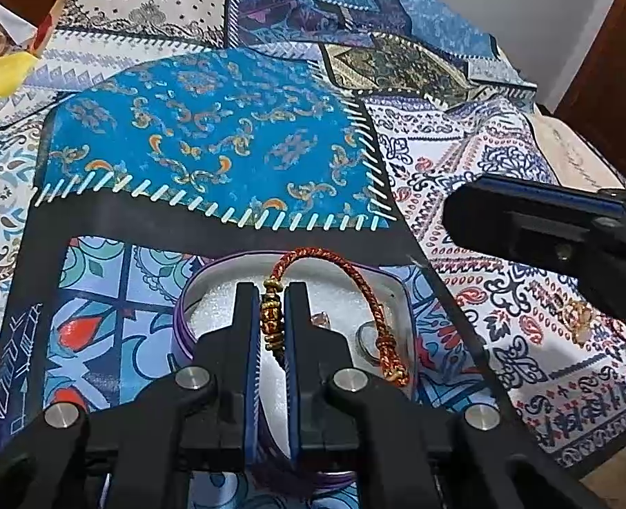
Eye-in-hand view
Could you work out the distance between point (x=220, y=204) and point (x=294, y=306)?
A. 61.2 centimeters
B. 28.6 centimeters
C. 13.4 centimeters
C. 13.4 centimeters
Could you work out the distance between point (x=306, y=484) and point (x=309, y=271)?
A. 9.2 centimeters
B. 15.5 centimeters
A. 9.2 centimeters
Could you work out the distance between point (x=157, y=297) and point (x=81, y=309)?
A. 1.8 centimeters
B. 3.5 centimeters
B. 3.5 centimeters
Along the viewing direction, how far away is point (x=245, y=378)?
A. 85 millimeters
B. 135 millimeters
A. 85 millimeters
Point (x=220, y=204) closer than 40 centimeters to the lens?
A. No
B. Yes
B. Yes
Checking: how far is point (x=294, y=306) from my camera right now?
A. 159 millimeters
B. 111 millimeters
B. 111 millimeters
